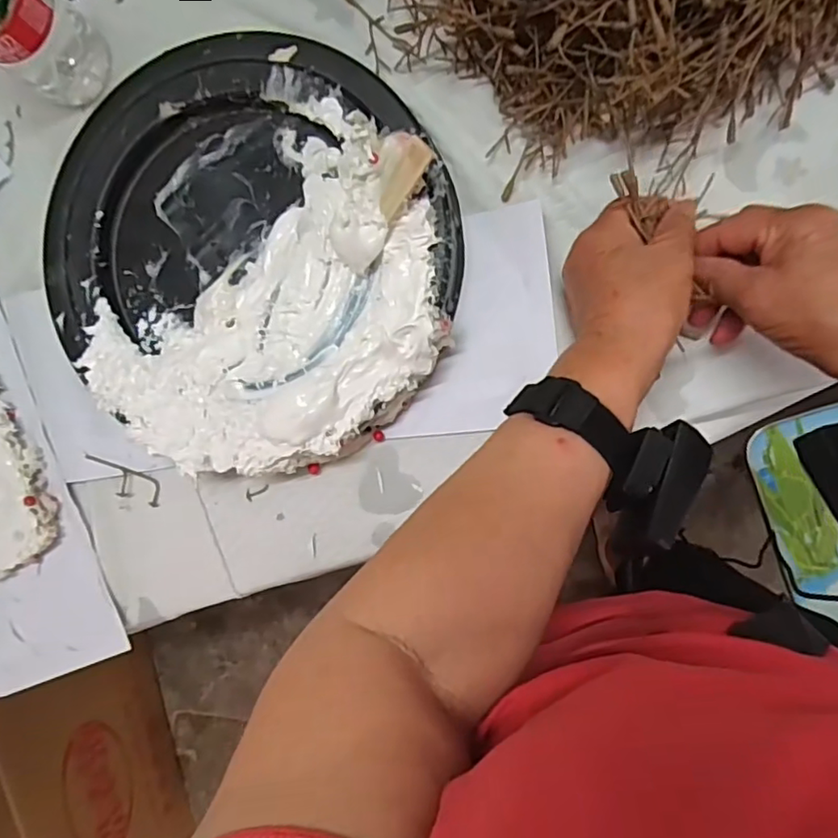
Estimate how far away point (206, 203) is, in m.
0.367
